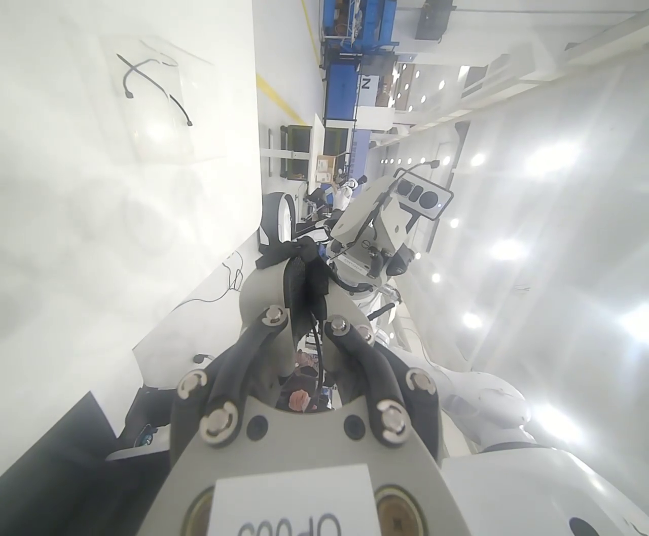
closer: the spot at (543, 20) or the black strip near (296, 258) ... the black strip near (296, 258)
the spot at (487, 299) distance from viewpoint ... 4.23 m
measured distance the black strip near (296, 258) to the spot at (487, 299) ... 5.30 m
more distant: the spot at (578, 451) or the spot at (165, 76) ... the spot at (578, 451)
camera proximity the spot at (438, 248) vs the spot at (354, 25) ... the spot at (354, 25)
range to the spot at (316, 27) ... 3.80 m
Euclidean distance the spot at (165, 76) to the spot at (316, 27) ... 5.23 m
